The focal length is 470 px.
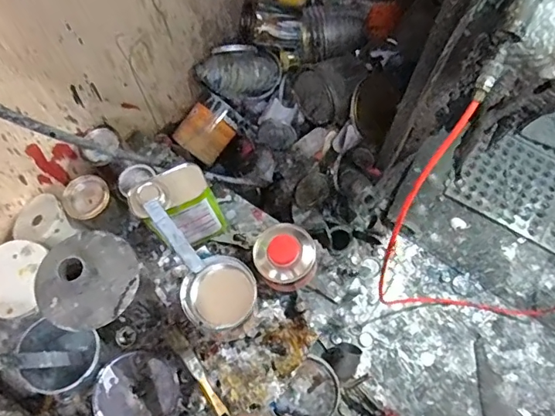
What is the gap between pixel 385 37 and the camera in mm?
1113

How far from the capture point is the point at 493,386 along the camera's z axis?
4.192ft

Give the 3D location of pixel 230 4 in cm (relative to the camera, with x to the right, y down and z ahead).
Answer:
(-9.9, -43.1, 100.1)

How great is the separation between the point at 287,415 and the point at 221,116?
2.202 ft

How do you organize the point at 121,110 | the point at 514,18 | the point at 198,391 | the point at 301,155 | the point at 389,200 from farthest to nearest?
1. the point at 389,200
2. the point at 301,155
3. the point at 121,110
4. the point at 198,391
5. the point at 514,18

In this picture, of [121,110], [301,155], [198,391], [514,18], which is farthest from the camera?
[301,155]

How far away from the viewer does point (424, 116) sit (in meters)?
0.867

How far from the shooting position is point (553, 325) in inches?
52.96

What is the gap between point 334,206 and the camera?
1186mm

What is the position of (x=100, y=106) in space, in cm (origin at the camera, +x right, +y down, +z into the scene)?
(-30.9, -17.8, 82.8)

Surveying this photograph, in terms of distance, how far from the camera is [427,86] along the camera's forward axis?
772 mm

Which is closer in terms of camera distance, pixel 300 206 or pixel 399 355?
pixel 300 206

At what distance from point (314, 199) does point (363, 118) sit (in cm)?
22.6

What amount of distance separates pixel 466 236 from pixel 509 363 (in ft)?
1.225

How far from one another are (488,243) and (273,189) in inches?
29.04

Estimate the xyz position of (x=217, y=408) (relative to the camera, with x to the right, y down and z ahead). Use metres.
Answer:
(-0.094, 0.314, 0.739)

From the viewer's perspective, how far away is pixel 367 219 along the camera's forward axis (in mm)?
1412

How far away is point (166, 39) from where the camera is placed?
34.77 inches

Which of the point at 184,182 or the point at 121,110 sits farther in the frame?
the point at 121,110

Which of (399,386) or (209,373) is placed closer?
(209,373)

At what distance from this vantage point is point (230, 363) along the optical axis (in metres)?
0.779

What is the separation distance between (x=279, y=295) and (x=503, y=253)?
2.963 ft

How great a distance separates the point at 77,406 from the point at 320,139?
2.377 feet
